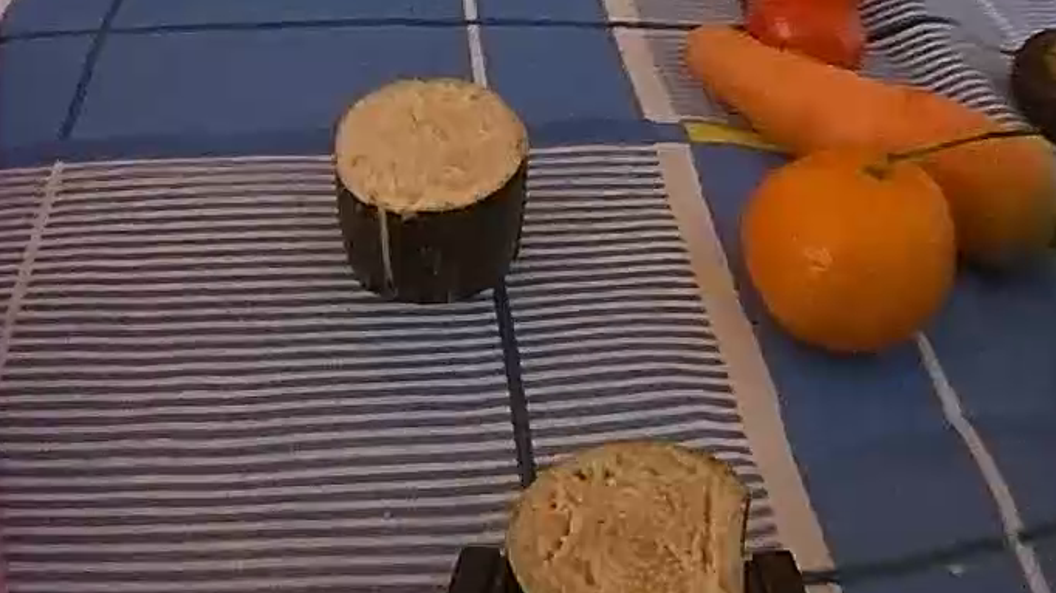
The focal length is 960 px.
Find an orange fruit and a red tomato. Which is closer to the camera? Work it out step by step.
Orange fruit: pixel (847, 243), depth ≈ 16.0 cm
Red tomato: pixel (796, 19), depth ≈ 22.1 cm
Comparison: 16.0 < 22.1
Answer: orange fruit
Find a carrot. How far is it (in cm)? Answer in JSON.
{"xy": [1002, 188], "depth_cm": 18.3}
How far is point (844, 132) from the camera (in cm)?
19.6
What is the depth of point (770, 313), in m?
0.179
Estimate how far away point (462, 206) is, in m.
0.154
